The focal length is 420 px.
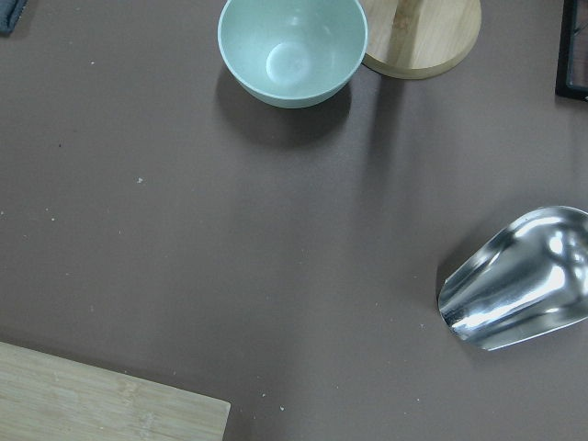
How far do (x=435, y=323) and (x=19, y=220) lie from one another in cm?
39.7

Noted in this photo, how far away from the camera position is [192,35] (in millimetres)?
440

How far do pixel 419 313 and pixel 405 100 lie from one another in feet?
0.679

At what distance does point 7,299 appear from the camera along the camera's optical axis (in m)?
0.386

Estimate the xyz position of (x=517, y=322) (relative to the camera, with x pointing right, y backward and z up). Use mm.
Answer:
(188, -358, -87)

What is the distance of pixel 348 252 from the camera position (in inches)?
15.39

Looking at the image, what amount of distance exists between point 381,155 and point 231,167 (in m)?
0.146

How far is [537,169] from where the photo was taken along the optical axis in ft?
1.332

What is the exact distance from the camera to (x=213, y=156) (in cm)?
41.2

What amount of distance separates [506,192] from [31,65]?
490mm

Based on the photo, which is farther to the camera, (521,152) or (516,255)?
(521,152)

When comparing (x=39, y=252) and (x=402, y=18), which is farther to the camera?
(x=402, y=18)

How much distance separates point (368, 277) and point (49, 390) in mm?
291

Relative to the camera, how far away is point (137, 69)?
43.2 centimetres

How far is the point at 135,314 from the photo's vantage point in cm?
38.1

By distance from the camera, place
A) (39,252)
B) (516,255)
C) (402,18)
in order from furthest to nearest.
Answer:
(402,18) → (39,252) → (516,255)

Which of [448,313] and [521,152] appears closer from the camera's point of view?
[448,313]

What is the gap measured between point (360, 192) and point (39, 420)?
0.340 metres

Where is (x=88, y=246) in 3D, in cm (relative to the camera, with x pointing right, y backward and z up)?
(-19.2, -39.5, -2.6)

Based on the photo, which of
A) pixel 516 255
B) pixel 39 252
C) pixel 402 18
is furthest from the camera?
pixel 402 18

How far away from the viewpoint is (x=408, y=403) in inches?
14.26

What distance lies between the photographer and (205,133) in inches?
16.42

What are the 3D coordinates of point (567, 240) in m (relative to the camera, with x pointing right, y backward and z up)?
(0.233, -0.363, -0.018)
